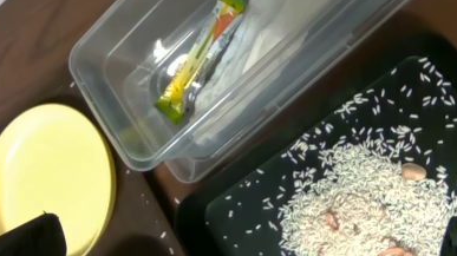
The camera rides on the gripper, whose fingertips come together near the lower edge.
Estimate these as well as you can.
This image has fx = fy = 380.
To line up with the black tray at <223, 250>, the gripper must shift left.
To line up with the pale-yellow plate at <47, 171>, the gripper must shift left.
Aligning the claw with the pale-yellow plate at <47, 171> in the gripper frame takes 0.23 m left and 0.18 m down.
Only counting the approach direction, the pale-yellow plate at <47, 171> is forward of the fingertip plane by 0.29 m.
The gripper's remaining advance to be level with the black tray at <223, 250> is 0.20 m.
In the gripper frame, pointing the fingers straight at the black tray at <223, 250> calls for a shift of 0.02 m left and 0.20 m down.
